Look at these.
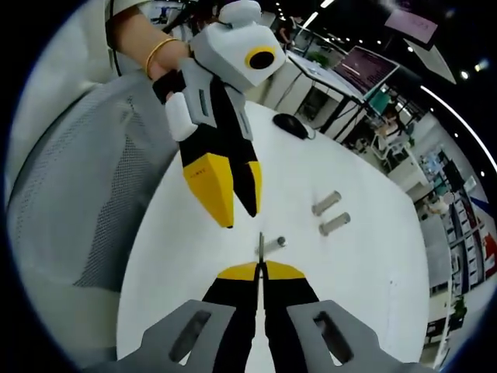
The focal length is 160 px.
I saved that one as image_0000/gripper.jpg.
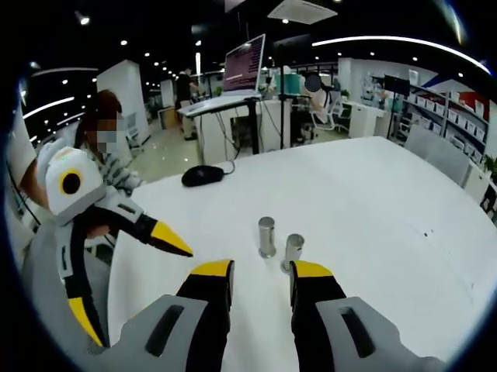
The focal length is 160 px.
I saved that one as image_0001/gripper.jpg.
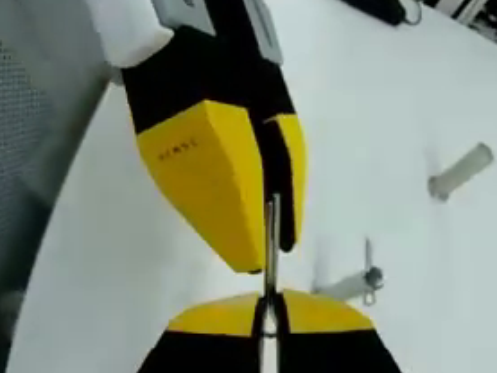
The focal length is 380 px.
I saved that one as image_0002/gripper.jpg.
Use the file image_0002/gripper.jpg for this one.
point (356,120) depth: 316 millimeters
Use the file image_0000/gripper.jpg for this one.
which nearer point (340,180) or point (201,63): Point (201,63)
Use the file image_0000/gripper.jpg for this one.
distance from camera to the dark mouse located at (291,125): 422 millimeters
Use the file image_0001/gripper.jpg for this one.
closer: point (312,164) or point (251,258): Point (251,258)
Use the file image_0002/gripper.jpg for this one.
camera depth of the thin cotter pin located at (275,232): 119 millimeters
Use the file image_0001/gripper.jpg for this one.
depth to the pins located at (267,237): 196 millimeters
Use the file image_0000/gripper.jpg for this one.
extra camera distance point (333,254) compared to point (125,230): 87 millimeters
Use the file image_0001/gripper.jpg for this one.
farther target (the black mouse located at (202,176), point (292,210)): The black mouse located at (202,176)
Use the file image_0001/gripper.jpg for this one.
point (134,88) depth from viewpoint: 2685 millimeters
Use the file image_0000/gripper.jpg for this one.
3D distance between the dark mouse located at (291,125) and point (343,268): 377 millimeters
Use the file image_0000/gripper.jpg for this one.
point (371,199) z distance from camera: 435 millimeters
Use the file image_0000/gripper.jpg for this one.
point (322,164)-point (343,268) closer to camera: Point (343,268)
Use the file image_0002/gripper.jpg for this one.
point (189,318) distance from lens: 93 millimeters
